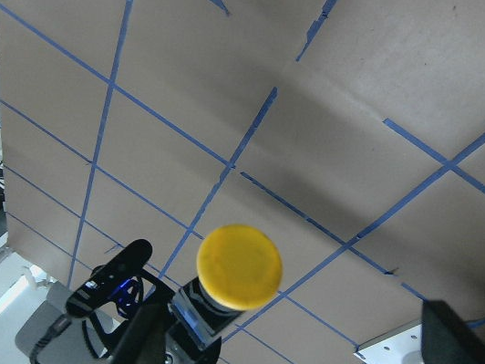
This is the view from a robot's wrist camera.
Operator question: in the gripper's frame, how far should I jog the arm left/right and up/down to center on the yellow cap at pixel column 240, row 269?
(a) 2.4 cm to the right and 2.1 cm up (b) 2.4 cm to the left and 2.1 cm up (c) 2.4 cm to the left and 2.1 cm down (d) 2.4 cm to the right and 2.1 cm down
(c) 2.4 cm to the left and 2.1 cm down
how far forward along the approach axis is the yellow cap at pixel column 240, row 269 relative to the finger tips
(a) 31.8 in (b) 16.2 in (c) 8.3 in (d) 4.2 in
(d) 4.2 in
